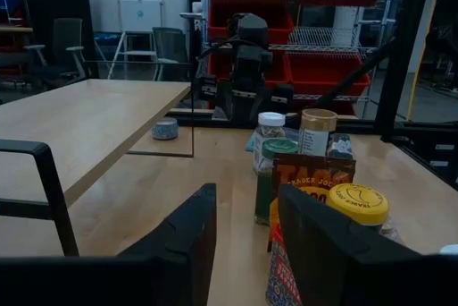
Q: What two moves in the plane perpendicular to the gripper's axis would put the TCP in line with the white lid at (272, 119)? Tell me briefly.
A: It's 66 millimeters right and 62 millimeters down.
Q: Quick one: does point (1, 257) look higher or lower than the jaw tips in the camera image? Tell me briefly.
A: In the camera image, point (1, 257) appears lower than the jaw tips.
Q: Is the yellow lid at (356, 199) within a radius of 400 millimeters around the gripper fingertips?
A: Yes.
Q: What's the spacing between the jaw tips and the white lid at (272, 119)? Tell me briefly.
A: Estimated at 371 millimeters.
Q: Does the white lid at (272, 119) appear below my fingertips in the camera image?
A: No.
